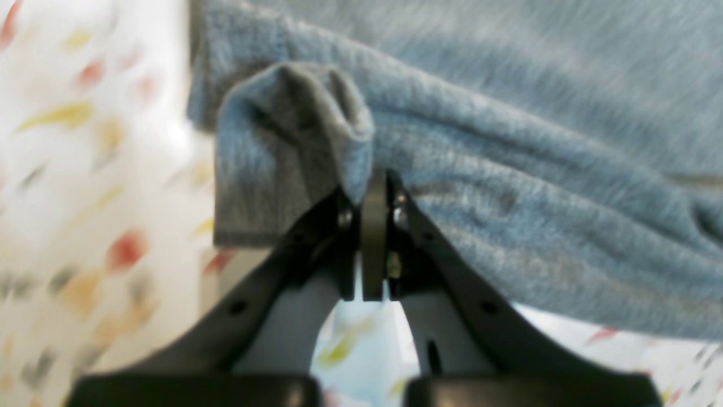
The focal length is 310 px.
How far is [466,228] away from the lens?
129 mm

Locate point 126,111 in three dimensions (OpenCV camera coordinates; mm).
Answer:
(-85, -33, 107)

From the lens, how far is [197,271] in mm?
108

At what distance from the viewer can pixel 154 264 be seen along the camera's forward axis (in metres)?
0.107

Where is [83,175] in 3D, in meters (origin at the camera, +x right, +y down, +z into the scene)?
(-0.098, -0.011, 0.105)

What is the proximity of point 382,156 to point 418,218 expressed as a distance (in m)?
0.037

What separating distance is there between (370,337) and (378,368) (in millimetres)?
13

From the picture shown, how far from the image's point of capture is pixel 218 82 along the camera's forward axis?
105mm

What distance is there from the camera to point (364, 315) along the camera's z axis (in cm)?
11.6

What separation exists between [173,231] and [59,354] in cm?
5.9

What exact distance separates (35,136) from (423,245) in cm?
13.8

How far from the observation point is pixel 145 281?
0.351 feet

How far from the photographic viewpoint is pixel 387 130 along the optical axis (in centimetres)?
12.1

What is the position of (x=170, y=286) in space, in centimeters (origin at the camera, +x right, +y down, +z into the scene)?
(-6.9, 2.8, 10.8)

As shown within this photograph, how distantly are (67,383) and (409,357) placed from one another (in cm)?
12.4

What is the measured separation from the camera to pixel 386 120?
0.121m

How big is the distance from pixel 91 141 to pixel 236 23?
6.5 cm

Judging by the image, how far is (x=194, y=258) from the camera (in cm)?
10.8
